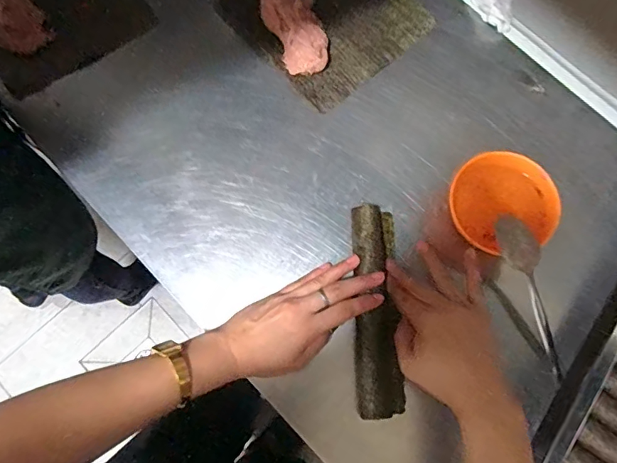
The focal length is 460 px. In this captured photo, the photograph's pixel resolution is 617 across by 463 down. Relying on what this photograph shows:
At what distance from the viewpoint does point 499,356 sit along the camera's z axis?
16.34 inches

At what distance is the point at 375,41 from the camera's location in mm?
539

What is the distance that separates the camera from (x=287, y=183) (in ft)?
1.62

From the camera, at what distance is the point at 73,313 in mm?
1255

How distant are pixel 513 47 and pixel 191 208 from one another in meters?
0.42

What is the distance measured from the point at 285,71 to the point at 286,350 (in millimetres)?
311

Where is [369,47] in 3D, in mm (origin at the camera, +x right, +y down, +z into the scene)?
(72, -217, 538)

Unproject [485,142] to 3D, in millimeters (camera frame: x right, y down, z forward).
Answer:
(198, -100, 511)

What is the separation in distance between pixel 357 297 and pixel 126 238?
0.24 meters

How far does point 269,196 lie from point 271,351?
0.542ft

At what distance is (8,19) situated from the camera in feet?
1.68

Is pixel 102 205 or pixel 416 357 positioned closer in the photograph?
pixel 416 357

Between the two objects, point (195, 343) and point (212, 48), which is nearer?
point (195, 343)

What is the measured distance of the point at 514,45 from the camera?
0.54m

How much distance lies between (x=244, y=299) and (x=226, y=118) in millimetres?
198

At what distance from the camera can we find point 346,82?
526 millimetres

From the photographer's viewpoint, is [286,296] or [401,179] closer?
[286,296]

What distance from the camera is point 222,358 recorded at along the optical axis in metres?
0.40

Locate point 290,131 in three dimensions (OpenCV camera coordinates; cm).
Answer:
(-2.0, -11.0, 50.1)

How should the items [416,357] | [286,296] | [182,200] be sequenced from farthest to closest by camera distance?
[182,200] > [286,296] > [416,357]

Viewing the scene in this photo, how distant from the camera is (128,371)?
0.36m

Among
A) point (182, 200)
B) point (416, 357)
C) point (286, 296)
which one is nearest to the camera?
point (416, 357)

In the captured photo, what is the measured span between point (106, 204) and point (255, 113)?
0.19 meters
